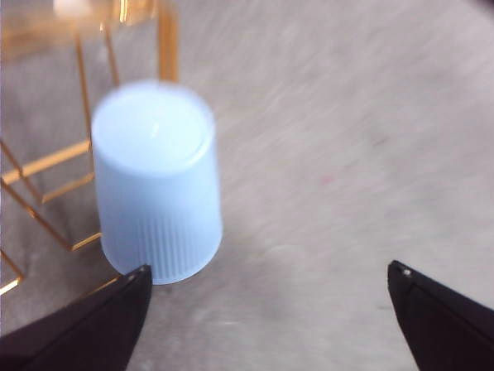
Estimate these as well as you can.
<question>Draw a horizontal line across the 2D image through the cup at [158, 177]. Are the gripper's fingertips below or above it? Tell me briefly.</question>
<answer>The gripper's fingertips appear below the cup at [158, 177] in the 2D image.</answer>
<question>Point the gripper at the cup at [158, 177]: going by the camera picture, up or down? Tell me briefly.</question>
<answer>In the picture, up.</answer>
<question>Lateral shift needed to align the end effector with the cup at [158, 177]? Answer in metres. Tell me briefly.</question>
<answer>0.053 m left, roughly.</answer>
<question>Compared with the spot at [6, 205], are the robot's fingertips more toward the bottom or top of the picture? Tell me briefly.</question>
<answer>The robot's fingertips are nearer the bottom of the picture than the spot at [6, 205].</answer>
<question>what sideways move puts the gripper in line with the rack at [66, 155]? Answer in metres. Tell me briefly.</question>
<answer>Maybe 0.180 m left.</answer>
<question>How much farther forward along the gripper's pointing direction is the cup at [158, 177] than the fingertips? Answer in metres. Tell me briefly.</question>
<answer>0.053 m forward.</answer>
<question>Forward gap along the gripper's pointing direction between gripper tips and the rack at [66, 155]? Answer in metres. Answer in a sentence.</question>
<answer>It's 0.211 m.</answer>
